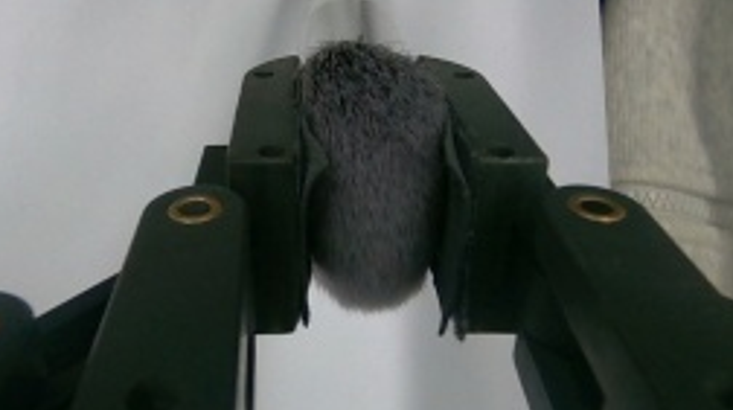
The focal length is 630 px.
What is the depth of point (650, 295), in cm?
6.3
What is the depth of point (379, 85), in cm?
9.4
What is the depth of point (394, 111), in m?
0.092
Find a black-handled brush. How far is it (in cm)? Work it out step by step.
Position in the image: (370, 100)
Edges: (305, 117), (447, 109)
Span in pixels = √((447 − 305)² + (117 − 109)²) = 142 px
Physical span ≈ 2.1 cm
Distance = focal length × physical span ÷ span in pixels = 630 × 2.1 ÷ 142 = 9.3 cm
